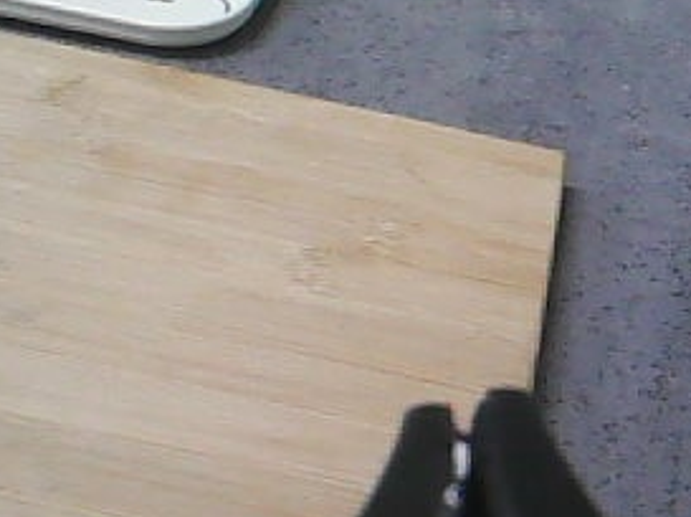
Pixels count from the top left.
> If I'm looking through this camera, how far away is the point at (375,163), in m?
~0.418 metres
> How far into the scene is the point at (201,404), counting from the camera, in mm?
~322 millimetres
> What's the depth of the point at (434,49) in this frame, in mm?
~528 millimetres
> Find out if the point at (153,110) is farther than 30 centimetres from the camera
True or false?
true
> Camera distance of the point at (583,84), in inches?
~20.3 inches
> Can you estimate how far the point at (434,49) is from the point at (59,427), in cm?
~27.2 centimetres
